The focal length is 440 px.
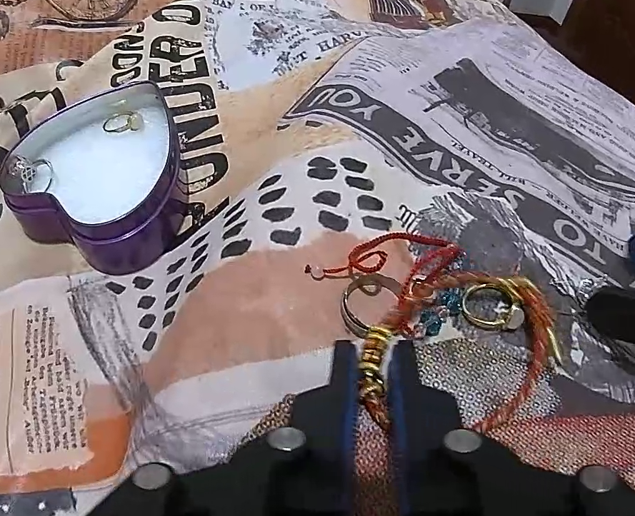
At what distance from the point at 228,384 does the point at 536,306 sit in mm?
100

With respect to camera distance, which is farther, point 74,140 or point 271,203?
point 74,140

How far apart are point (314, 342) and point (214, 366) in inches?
1.20

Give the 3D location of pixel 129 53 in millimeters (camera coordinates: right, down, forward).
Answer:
(-139, -143, 270)

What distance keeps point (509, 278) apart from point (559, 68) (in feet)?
0.845

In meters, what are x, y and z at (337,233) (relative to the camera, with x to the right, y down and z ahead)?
(0.007, -0.009, 0.154)

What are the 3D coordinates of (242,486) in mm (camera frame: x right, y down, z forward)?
(-14, 40, 69)

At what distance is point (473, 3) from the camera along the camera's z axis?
438 mm

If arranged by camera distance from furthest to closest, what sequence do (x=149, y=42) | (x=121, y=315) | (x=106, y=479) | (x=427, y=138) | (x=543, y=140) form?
(x=149, y=42)
(x=543, y=140)
(x=427, y=138)
(x=121, y=315)
(x=106, y=479)

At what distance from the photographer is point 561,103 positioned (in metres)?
0.262

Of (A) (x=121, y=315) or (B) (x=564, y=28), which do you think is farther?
(B) (x=564, y=28)

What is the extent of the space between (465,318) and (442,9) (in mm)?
419

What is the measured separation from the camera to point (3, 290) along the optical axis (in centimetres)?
17.5

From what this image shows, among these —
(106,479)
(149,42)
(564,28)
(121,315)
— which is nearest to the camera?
(106,479)

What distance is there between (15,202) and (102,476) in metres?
0.130

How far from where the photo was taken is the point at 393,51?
0.806 ft

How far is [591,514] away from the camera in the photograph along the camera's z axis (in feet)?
0.171

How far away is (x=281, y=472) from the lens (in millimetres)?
75

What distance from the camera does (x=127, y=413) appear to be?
145 millimetres

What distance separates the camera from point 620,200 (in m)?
0.191

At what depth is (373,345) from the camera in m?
0.124

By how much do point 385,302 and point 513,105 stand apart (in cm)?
19.3

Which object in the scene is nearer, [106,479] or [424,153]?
[106,479]
